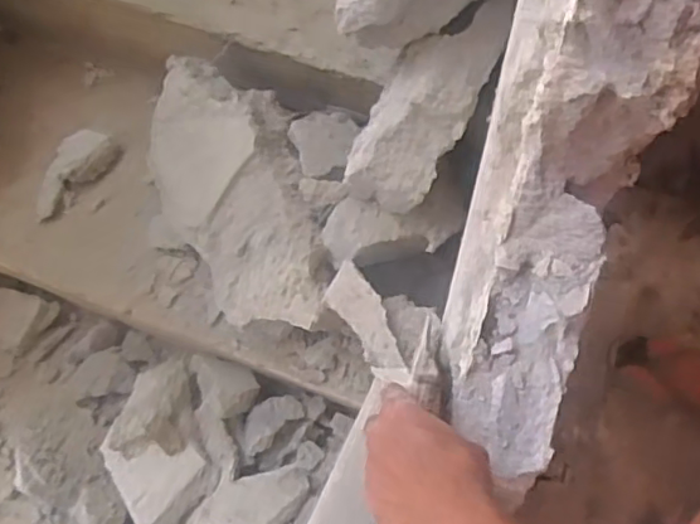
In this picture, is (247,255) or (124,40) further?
(124,40)

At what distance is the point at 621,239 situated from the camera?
121.9 centimetres

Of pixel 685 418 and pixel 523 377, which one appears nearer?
pixel 523 377

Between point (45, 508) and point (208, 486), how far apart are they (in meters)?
0.277

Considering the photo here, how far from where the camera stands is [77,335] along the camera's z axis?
3.602 feet

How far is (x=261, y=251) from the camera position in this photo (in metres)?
0.803

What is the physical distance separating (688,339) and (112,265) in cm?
93.8

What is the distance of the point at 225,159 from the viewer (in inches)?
31.70

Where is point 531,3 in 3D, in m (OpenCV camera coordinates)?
(0.120, -0.171, 0.469)

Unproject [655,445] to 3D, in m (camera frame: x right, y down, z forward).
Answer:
(0.490, 0.294, 1.138)

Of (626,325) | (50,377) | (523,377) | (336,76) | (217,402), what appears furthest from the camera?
(626,325)

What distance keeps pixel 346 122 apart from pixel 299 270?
22.7cm

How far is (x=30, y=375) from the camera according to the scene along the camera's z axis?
1081 mm

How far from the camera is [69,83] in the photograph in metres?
1.051

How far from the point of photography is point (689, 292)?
1222mm

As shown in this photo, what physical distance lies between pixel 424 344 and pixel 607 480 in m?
0.672

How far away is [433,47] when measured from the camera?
27.64 inches

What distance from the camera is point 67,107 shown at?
1.043m

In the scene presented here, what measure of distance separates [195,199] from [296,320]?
0.188m

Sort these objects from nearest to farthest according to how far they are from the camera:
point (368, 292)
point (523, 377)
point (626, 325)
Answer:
point (523, 377) < point (368, 292) < point (626, 325)

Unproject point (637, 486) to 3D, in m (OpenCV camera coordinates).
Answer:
(0.449, 0.351, 1.105)

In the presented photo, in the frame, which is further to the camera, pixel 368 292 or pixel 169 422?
pixel 169 422

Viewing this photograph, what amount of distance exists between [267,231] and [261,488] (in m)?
0.336
